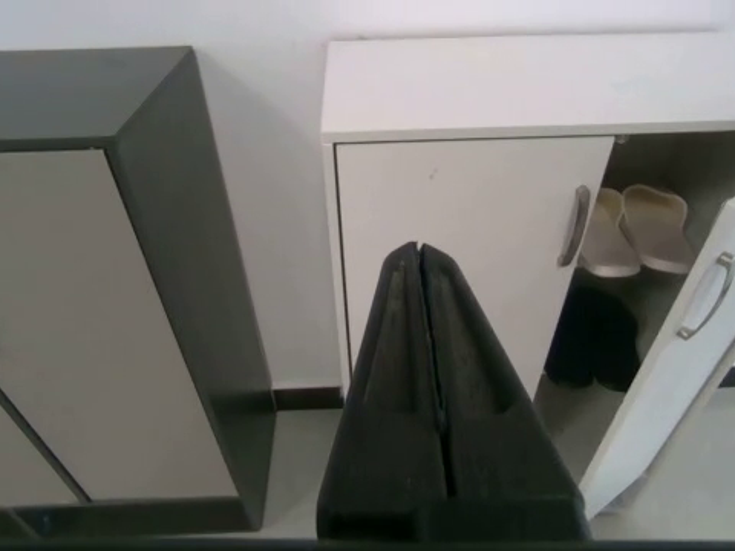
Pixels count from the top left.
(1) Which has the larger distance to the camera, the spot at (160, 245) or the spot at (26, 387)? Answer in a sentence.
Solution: That would be the spot at (26, 387).
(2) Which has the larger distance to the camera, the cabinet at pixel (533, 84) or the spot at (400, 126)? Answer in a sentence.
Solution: That would be the cabinet at pixel (533, 84).
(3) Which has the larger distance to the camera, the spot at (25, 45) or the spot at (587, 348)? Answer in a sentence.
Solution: That would be the spot at (587, 348).
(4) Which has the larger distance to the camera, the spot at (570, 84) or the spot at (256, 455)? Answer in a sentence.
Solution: That would be the spot at (256, 455).
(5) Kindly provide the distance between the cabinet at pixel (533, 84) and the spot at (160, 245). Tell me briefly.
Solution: Just about 35.3 cm.
